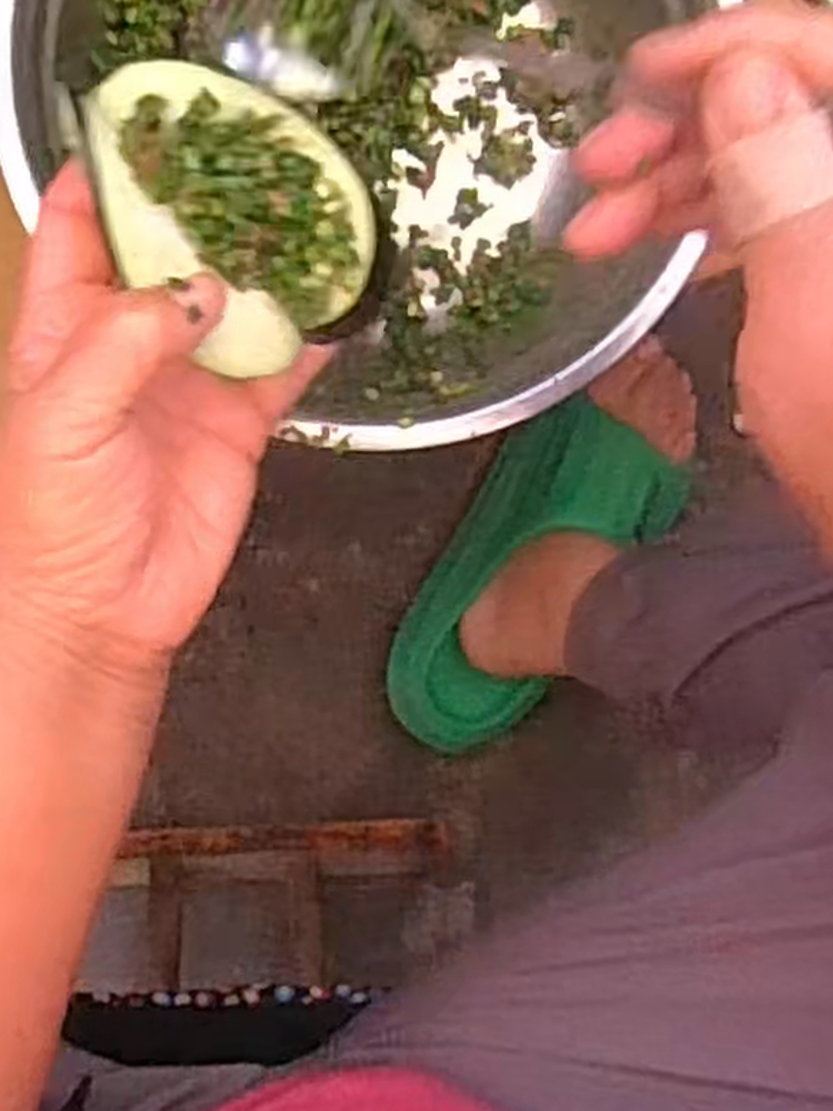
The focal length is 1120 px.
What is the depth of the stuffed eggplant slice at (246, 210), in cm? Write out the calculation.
Endpoints: (89, 90), (329, 336)
Actual span ≈ 9.7 cm
Span in the image = √((329 − 89)² + (336 − 90)²) = 344 px
Distance = focal length × actual span ÷ span in the image = 1120 × 9.7 ÷ 344 = 31.6 cm
